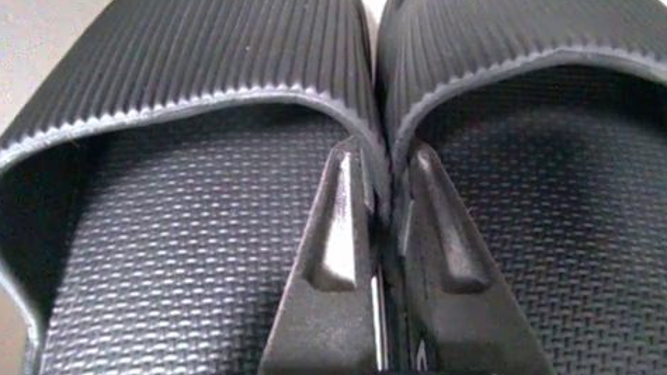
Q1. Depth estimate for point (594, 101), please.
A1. 0.16 meters

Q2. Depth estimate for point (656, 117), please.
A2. 0.15 meters

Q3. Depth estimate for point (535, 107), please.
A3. 0.16 meters

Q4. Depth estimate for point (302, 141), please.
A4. 0.15 meters

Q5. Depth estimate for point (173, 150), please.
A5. 0.15 meters

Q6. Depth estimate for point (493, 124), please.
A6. 0.15 meters

